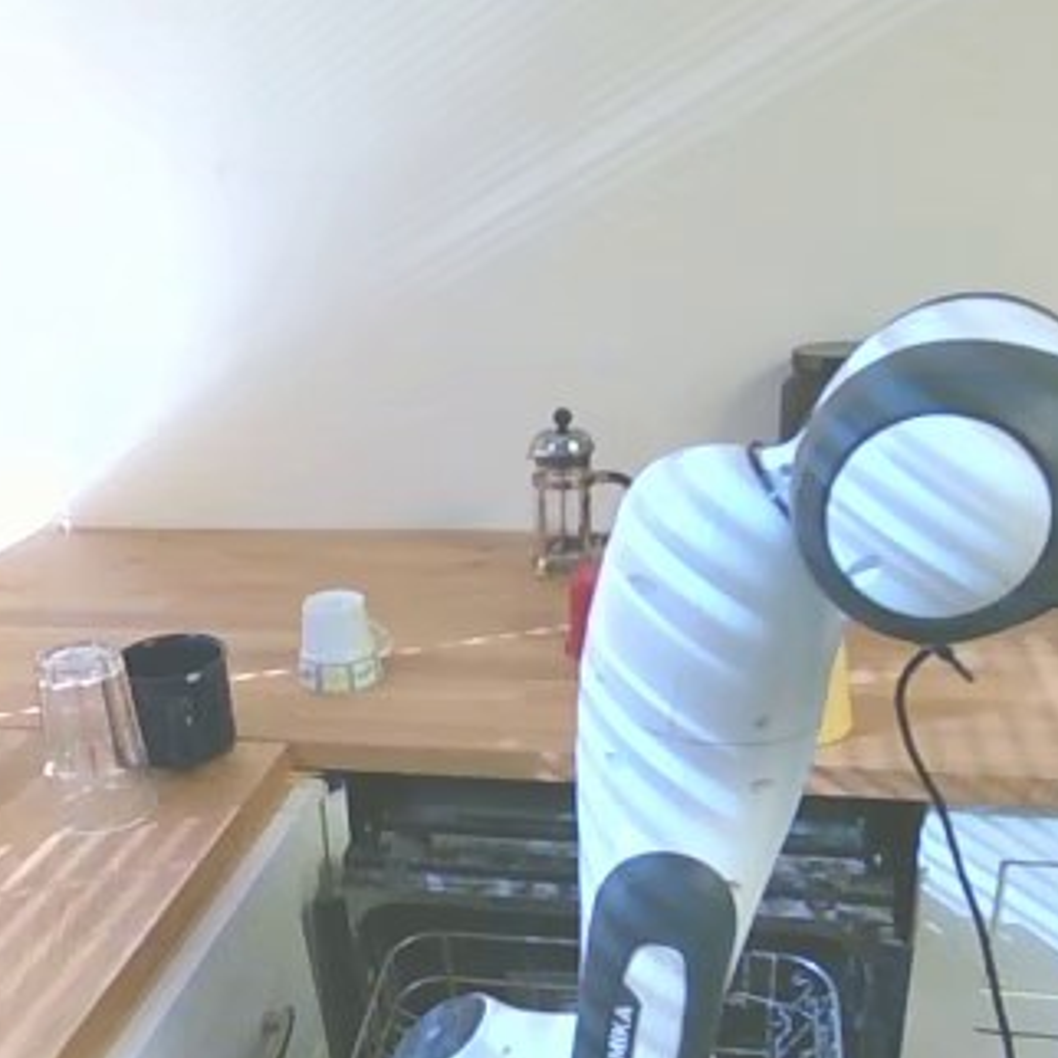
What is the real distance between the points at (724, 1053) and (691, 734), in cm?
14.5
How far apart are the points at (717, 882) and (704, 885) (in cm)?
0.6
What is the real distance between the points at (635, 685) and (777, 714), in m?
0.064
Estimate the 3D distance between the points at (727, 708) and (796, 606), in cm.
5.3
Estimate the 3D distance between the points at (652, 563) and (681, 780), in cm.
9.8
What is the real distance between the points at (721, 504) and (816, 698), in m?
0.103
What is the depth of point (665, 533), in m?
0.570
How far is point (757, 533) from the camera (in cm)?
55.1
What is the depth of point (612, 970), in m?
0.589
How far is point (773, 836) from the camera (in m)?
0.591
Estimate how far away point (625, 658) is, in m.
0.594
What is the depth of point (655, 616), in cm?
57.6
